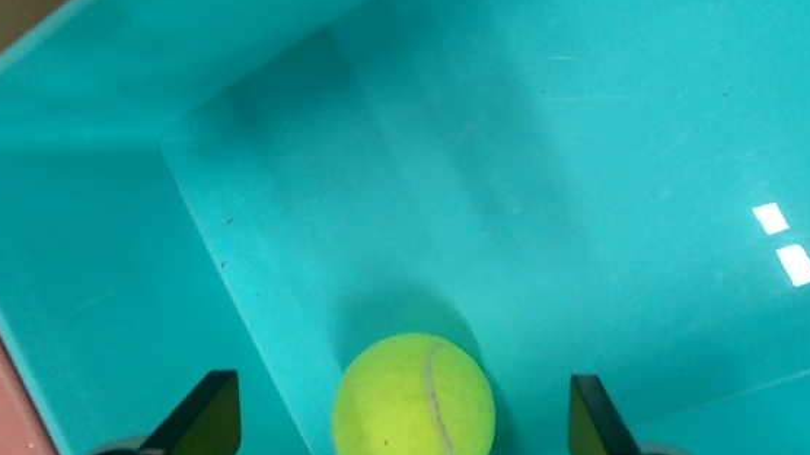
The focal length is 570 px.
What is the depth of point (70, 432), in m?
0.190
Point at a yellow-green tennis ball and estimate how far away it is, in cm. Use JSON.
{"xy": [415, 420], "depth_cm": 20.4}
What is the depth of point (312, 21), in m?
0.238
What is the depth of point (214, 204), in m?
0.275
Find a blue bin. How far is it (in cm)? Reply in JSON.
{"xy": [589, 121], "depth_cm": 22.3}
